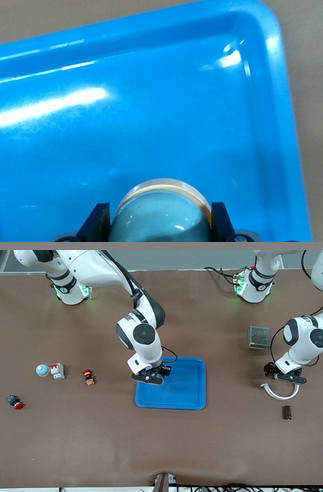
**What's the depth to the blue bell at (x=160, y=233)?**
Approximately 13.3 cm

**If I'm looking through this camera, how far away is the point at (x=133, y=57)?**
Approximately 24.7 cm

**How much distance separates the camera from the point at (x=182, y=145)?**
Approximately 25.0 cm

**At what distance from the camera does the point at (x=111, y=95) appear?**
Approximately 25.5 cm

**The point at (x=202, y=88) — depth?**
Approximately 24.1 cm

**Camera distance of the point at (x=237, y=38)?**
Approximately 23.1 cm

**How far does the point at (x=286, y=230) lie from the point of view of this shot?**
Approximately 22.6 cm

